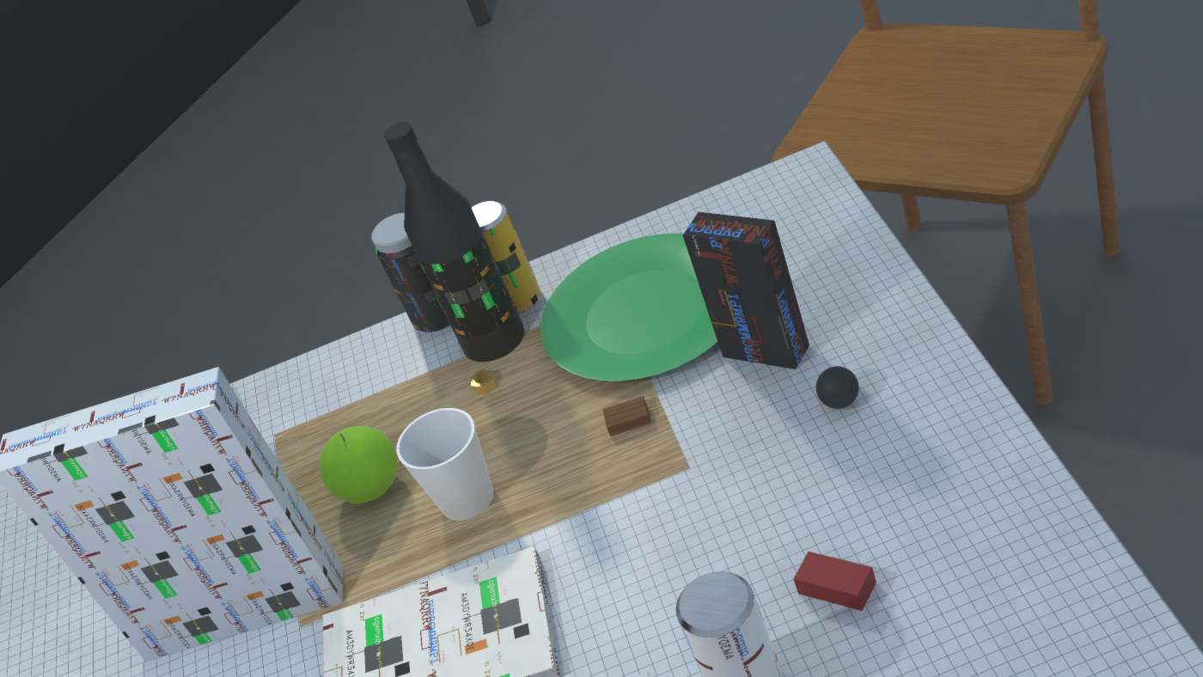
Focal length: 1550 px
Which has more distance from the camera: the can at 726,628 or the nut at 483,381? Reply in plain English.
The nut is deeper.
camera to the jar at 407,275 longer than camera to the book at 450,626? Write 1 for yes and 0 for no.
1
what is distance of the spot at pixel 112,398 to the camera
No need to be exact. Reply in plain English.
It's 3.4 metres away.
Camera-to-spot at pixel 1035,261 range? No need to be exact. Reply in plain English.
2.8 metres.
From the camera, how far is the spot at pixel 765,294? No need to be exact. Reply in plain English.
About 1.6 metres from the camera.
how far the nut at 483,381 from the book at 450,626
No need to be exact. Reply in plain English.
Close to 0.4 metres.
Can you tell how much farther the camera is from the spot at pixel 180,206 than from the spot at pixel 472,217? No need to be exact. Reply in plain English.
Depth difference is 2.2 metres.
Looking at this photo, what's the depth of the spot at pixel 394,259? No need to be exact. Reply in plain English.
That's 1.8 metres.
